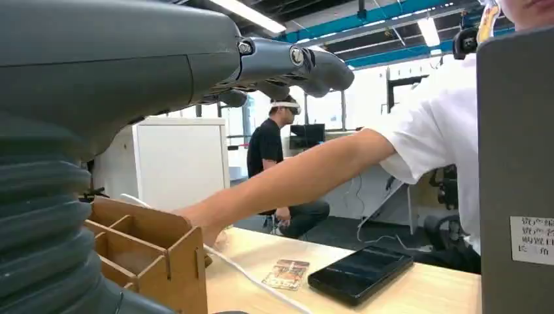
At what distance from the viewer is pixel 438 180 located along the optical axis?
1628 mm

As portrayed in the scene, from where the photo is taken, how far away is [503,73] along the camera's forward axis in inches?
5.54

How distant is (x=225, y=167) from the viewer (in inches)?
23.73

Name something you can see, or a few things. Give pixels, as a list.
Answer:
- card [285,273]
- black phone [360,273]

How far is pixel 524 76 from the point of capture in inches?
5.36

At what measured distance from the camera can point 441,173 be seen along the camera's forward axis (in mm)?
1609

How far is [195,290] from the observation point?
0.772 ft

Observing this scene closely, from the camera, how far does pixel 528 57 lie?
13.3 centimetres

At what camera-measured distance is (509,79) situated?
0.140 metres
